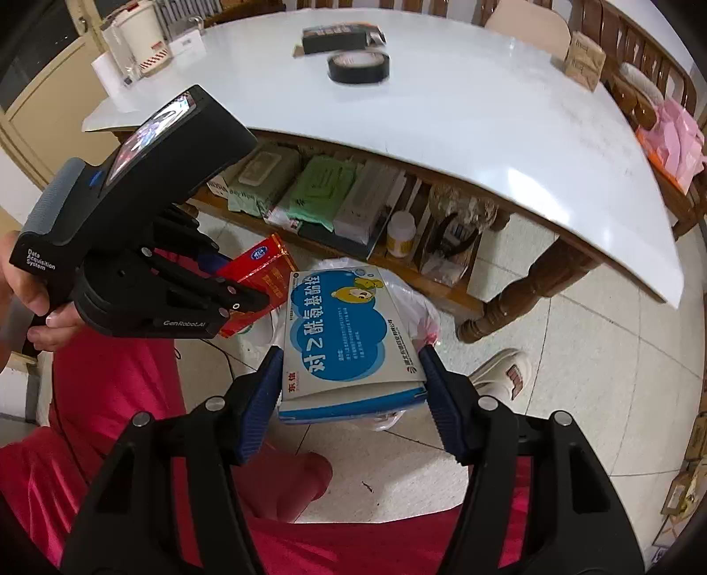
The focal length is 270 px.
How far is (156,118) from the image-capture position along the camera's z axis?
0.07 metres

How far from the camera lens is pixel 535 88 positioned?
0.605 ft

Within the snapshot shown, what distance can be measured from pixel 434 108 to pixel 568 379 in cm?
73.8

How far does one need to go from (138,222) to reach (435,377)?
124 millimetres

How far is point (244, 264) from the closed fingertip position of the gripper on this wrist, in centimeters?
10.7

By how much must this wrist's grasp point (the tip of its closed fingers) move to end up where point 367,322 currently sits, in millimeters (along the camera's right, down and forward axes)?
(5, -18, 0)

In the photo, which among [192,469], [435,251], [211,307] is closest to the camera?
[192,469]

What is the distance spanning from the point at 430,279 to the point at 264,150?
443 mm

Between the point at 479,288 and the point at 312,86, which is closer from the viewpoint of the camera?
the point at 312,86

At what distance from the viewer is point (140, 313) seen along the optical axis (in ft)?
0.28

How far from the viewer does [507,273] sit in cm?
65.2

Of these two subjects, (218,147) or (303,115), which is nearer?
(218,147)

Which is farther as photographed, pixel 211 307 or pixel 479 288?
pixel 479 288

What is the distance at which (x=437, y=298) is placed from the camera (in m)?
0.48

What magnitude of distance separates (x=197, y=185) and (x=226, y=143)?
0.063 feet

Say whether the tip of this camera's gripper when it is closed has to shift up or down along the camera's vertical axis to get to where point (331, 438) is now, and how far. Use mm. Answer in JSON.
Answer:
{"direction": "down", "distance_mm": 305}

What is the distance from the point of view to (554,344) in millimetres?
566

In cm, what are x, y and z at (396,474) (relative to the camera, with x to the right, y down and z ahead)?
(9.5, 42.6, 49.5)

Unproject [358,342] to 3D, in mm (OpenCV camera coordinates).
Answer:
(2, 25, 116)

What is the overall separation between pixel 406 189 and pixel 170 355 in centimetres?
53.0

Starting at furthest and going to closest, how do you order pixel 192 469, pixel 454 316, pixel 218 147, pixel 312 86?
1. pixel 454 316
2. pixel 312 86
3. pixel 218 147
4. pixel 192 469

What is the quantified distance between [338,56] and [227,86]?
4.98 inches

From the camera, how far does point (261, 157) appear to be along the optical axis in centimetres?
51.6

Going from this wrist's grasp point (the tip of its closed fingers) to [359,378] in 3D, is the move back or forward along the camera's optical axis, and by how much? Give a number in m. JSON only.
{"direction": "back", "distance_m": 0.032}

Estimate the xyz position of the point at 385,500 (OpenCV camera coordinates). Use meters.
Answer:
(0.073, 0.490, 0.472)

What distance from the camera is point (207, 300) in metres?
0.13

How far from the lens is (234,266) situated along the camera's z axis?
0.599ft
